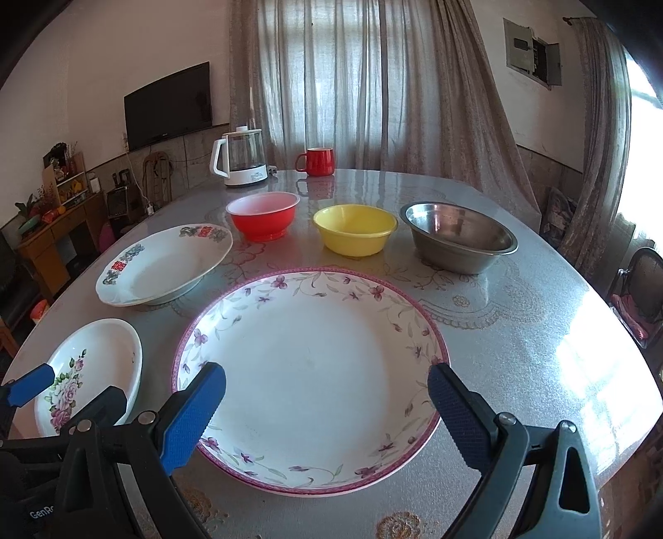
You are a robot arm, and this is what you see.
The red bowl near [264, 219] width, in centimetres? Roughly 9.4 centimetres.
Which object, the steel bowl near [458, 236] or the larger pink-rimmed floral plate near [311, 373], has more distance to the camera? The steel bowl, I'd say.
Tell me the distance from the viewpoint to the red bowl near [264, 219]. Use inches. Maybe 13.2 inches.
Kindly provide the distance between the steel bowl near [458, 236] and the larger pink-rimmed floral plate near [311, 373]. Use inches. Around 12.0 inches, point to point.
